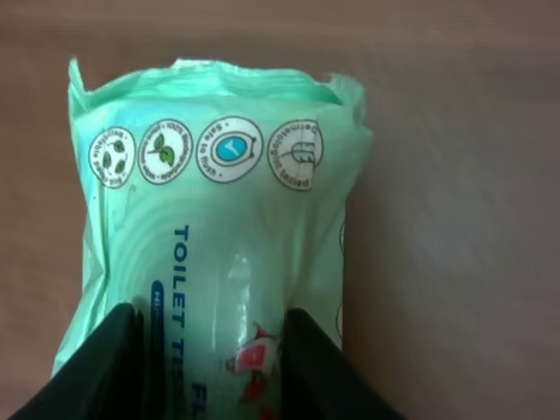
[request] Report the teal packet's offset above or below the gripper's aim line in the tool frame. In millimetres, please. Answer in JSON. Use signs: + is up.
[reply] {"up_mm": 37}
